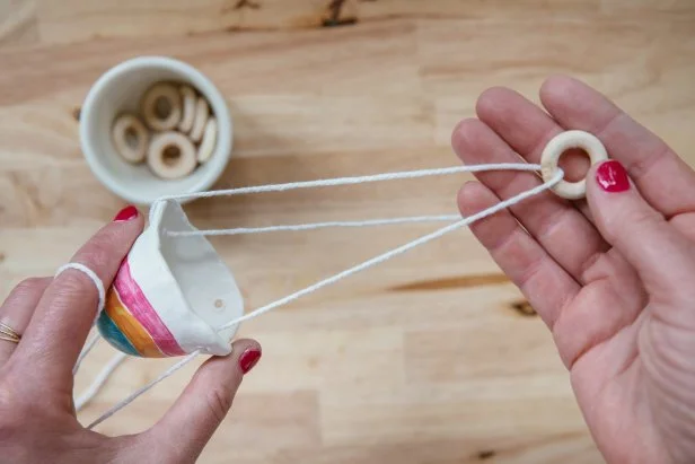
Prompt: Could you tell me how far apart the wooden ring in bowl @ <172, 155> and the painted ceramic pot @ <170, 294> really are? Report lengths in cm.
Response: approx. 15.3 centimeters

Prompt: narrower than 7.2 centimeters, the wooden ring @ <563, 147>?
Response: yes

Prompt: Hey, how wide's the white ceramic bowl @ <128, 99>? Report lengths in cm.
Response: approx. 7.7 centimeters

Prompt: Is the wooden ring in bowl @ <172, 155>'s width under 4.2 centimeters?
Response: yes

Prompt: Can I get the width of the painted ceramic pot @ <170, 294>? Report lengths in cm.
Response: approx. 6.2 centimeters

